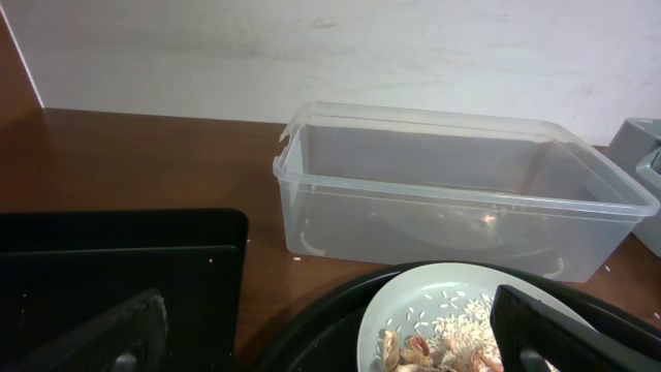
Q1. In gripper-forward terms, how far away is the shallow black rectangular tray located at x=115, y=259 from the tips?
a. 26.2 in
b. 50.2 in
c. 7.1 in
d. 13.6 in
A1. c

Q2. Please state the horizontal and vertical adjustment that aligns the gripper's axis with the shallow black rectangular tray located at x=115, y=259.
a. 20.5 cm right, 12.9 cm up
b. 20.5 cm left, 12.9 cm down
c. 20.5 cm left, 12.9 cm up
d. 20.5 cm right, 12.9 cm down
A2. b

